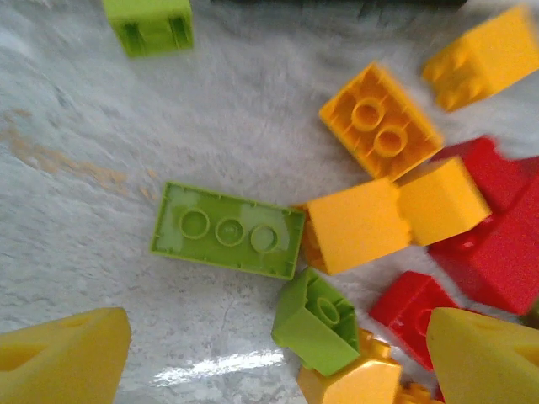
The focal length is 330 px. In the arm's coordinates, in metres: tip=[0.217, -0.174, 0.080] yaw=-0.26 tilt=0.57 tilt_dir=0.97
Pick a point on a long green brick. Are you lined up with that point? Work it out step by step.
Long green brick: pixel (229, 230)
Going straight down, the gripper lands at: (248, 287)
Gap right in the picture ~ -0.010 m
Gap up in the picture ~ 0.027 m
Picture right, in the arm's axes = (cos(yaw), sin(yaw)) = (cos(-0.26), sin(-0.26)) = (0.966, -0.257)
Picture up, in the arm's axes = (-sin(yaw), cos(yaw)) = (0.257, 0.966)
Move = gap right * picture right + gap up * picture up = -0.010 * (0.966, -0.257) + 0.027 * (0.257, 0.966) = (-0.003, 0.029) m
Goal = tip + move = (0.217, -0.174) + (-0.003, 0.029) = (0.214, -0.145) m
Distance to move = sqrt((-0.003)**2 + 0.029**2) = 0.029 m
Lined up (within 0.02 m)? 0.029 >= 0.02, so no
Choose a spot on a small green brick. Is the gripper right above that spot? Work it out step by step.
Small green brick: pixel (319, 321)
Going straight down, the gripper lands at: (248, 287)
Gap right in the picture ~ 0.024 m
Gap up in the picture ~ -0.008 m
Picture right, in the arm's axes = (cos(yaw), sin(yaw)) = (cos(-0.26), sin(-0.26)) = (0.966, -0.257)
Picture up, in the arm's axes = (-sin(yaw), cos(yaw)) = (0.257, 0.966)
Move = gap right * picture right + gap up * picture up = 0.024 * (0.966, -0.257) + (-0.008) * (0.257, 0.966) = (0.021, -0.014) m
Goal = tip + move = (0.217, -0.174) + (0.021, -0.014) = (0.238, -0.188) m
Distance to move = sqrt(0.021**2 + (-0.014)**2) = 0.025 m
Lined up (within 0.02 m)? 0.025 >= 0.02, so no
